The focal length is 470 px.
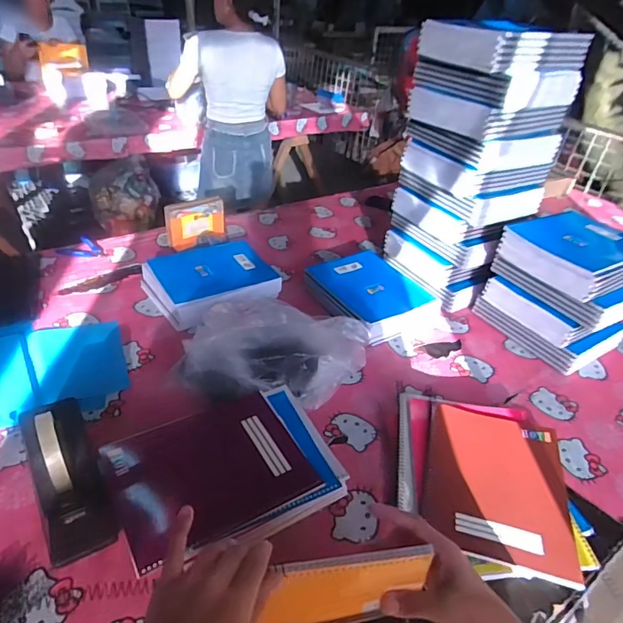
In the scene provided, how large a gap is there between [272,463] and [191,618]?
323mm

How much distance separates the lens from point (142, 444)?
674 millimetres

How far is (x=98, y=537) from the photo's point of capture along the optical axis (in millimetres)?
616

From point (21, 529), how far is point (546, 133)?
1132 millimetres

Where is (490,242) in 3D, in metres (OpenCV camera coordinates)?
(0.404, -0.156, 1.062)

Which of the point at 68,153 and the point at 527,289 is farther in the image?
the point at 68,153

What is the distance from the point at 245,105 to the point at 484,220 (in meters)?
1.523

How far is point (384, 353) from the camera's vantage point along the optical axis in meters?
1.009

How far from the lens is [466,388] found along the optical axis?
948mm

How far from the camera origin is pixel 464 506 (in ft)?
2.227

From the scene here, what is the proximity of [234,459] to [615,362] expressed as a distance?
89.8 centimetres

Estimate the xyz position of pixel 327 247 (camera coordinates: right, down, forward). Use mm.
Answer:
(48, -185, 1368)

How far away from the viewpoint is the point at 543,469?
738 millimetres

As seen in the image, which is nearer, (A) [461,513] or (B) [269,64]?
(A) [461,513]

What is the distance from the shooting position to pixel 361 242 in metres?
1.422

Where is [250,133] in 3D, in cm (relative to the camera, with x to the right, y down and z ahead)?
(-28.7, -84.4, 222.6)

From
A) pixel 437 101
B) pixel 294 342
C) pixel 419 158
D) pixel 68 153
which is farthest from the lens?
pixel 68 153

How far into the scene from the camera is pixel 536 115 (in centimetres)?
93.3

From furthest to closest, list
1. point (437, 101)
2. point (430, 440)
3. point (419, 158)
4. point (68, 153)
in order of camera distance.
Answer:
point (68, 153)
point (419, 158)
point (437, 101)
point (430, 440)

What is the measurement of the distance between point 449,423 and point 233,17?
1.974m

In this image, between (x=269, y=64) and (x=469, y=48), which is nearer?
(x=469, y=48)

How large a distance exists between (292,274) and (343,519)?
0.698 meters

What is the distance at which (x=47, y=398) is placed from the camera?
32.35 inches
